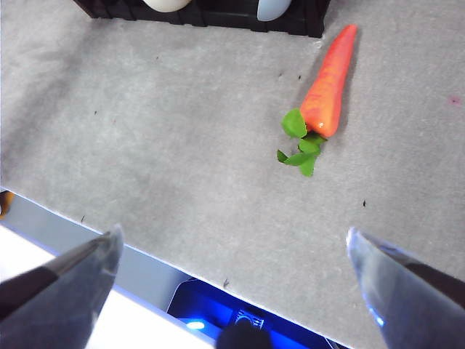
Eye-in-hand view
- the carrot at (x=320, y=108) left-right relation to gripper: Right.
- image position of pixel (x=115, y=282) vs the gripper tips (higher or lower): Lower.
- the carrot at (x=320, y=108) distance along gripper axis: 0.215 metres.
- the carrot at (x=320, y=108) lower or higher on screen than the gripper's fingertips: Higher.
